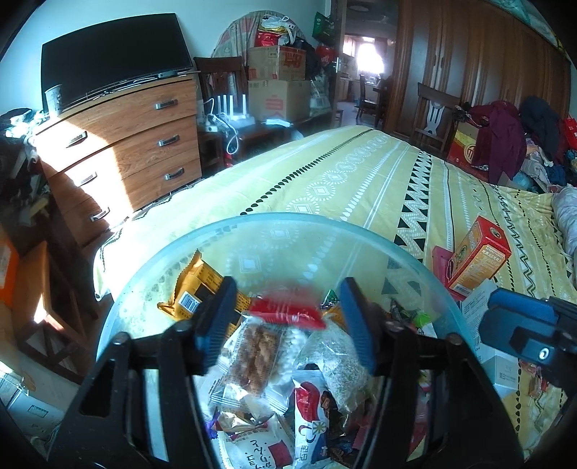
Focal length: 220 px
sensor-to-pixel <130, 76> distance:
0.638 m
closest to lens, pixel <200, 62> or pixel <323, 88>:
Pixel <200, 62>
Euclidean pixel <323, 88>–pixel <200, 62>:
1.153 m
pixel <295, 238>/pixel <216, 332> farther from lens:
Pixel <295, 238>
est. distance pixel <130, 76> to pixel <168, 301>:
1.085 m
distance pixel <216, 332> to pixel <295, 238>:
0.205 m
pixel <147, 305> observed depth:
0.168 m
